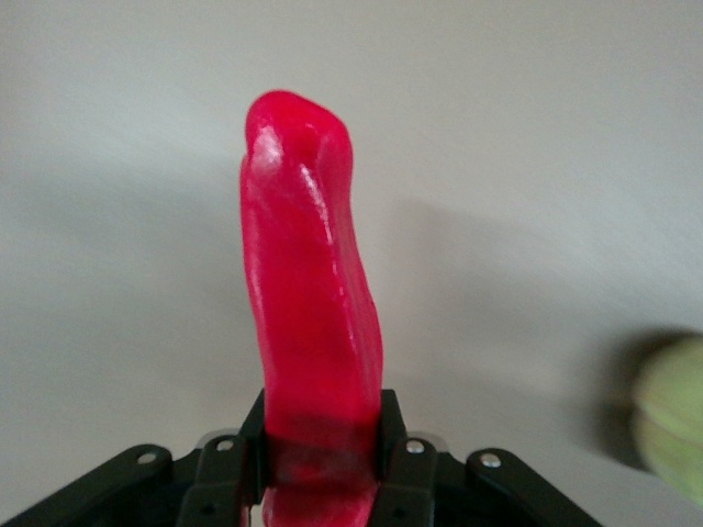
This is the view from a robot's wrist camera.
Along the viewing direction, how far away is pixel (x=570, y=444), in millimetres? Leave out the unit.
223
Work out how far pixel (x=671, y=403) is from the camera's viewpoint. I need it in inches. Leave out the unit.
7.3
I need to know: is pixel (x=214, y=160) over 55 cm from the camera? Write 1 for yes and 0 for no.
0
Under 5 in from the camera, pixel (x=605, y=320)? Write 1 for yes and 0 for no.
0
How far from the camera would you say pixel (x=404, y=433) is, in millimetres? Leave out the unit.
129
